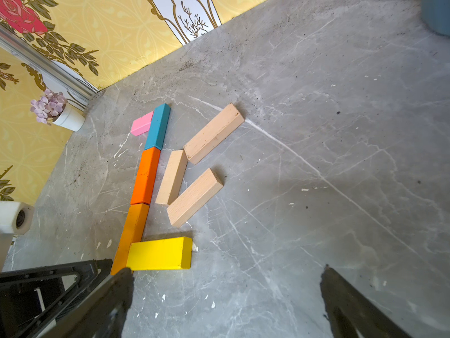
Say how far the tool tip is from the tan blocks.
1: 28.2cm
2: 13.6cm
2
